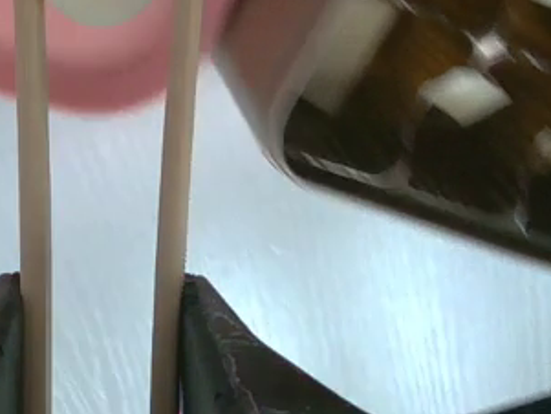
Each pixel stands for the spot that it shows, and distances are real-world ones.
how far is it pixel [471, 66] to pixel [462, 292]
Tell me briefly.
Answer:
Around 0.141 m, point to point.
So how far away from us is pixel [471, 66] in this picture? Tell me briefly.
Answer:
Roughly 0.212 m.
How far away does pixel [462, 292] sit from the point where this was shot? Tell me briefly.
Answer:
Roughly 0.332 m from the viewpoint.
